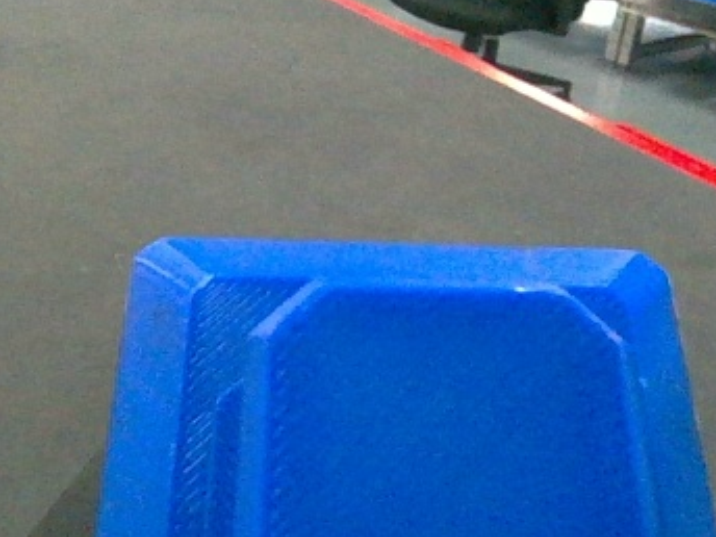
What's the distance to the spot at (411, 103) from the camera position? Give it in m. Roughly 0.804 m.
Let me check the distance from the spot at (411, 34) to the spot at (508, 155). Give it in m. Roughly 0.331 m.
Which has the larger depth value, the spot at (78, 390) or the spot at (80, 61)? The spot at (80, 61).
What's the z-distance of the spot at (415, 390) from the camera? Give it in m. Roughly 0.064 m.
dist the spot at (411, 103) to the spot at (415, 390)? Give it in m. Roughly 0.759 m.
Report the depth value at the spot at (411, 34). Give it in m. Roughly 0.982 m.
How far is the spot at (463, 157) from me, looking through this camera? Give it in m. Roughly 0.705 m.
